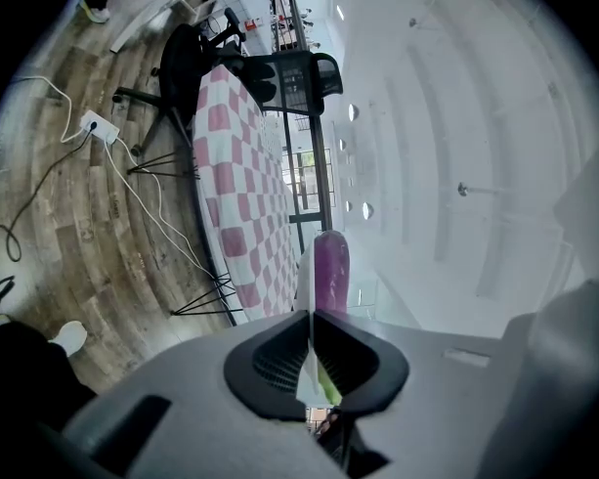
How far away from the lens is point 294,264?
1.094 meters

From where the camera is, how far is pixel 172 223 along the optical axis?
2.924 ft

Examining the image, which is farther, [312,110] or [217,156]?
[312,110]

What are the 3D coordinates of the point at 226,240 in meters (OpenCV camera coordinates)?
(-0.218, 0.004, 0.415)

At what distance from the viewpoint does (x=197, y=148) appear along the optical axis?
347 millimetres

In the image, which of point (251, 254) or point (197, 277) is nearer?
point (251, 254)

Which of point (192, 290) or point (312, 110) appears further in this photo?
point (192, 290)

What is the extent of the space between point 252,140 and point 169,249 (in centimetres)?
92.9

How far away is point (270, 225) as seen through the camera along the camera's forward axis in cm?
67.8

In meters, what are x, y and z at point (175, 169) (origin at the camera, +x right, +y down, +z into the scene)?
(-0.955, -0.539, 0.887)

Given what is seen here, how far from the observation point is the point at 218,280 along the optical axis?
124.2cm

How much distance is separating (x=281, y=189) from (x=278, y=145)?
1.014ft

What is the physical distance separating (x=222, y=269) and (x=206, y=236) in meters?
0.336

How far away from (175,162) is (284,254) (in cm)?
111.0

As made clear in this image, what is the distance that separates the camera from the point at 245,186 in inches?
18.57

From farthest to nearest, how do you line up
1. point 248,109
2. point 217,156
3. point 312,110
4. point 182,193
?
1. point 182,193
2. point 312,110
3. point 248,109
4. point 217,156

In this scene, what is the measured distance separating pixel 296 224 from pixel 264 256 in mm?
630

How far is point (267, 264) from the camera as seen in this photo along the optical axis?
0.600m

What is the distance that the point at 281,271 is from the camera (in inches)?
30.79

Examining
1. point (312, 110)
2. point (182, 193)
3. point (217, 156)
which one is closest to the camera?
point (217, 156)

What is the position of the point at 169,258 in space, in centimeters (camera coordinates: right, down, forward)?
(-91.5, 13.0, 84.7)

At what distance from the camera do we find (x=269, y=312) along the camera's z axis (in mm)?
556

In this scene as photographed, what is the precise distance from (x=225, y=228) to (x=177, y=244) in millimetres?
868
